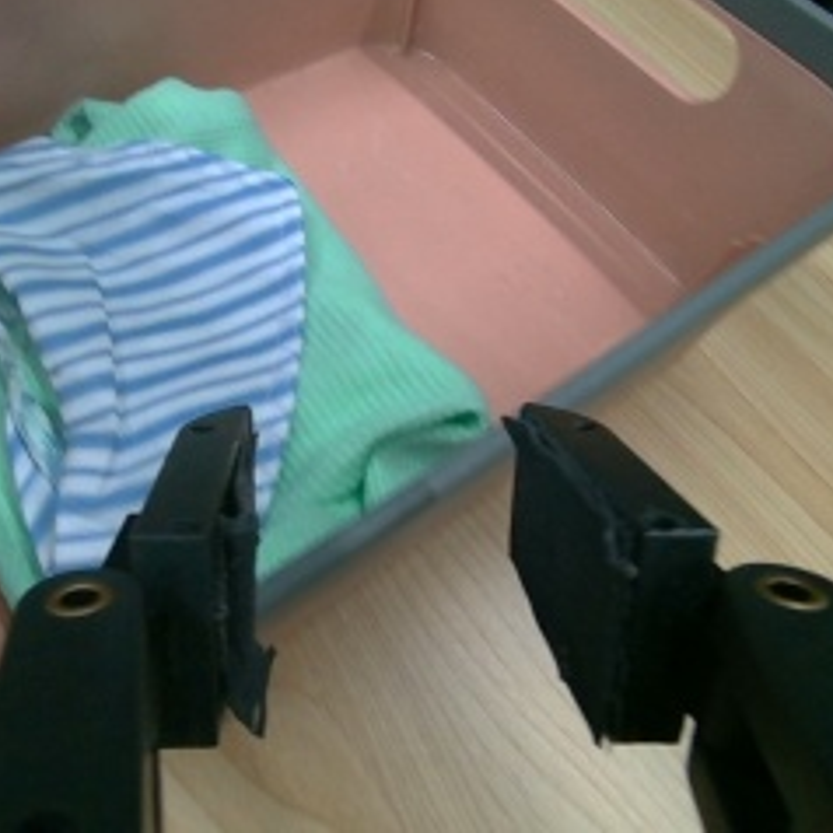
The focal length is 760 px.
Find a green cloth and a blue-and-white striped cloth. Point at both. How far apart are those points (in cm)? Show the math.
Green cloth: at (390, 407), depth ≈ 19.1 cm
Blue-and-white striped cloth: at (117, 253), depth ≈ 22.0 cm
Gap across the image ≈ 8.8 cm
Depth gap = 22.0 - 19.1 = 2.9 cm
Straight-line distance = sqrt(gap across the image^2 + depth gap^2) = sqrt(8.8^2 + 2.9^2) = 9.3 cm
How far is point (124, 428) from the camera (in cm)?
19.1
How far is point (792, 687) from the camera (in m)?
0.057
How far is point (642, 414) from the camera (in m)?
0.239
